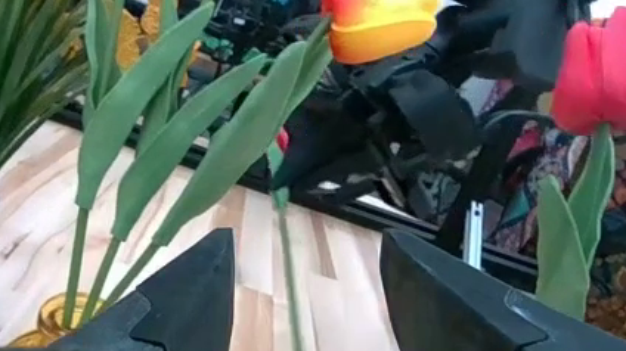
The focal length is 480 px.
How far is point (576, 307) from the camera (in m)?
0.177
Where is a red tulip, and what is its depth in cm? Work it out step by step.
Position in the image: (606, 92)
Edge pixels: (587, 24), (612, 127)
Size in pixels = sqrt((612 - 587)^2 + (127 - 24)^2) = 106 px
True size ≈ 3.9 cm
Depth = focal length * true size / size in pixels = 480 * 3.9 / 106 = 17.7 cm
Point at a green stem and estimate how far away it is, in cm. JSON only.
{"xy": [84, 211], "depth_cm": 21.4}
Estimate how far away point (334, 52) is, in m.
0.185
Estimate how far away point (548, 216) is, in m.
0.163
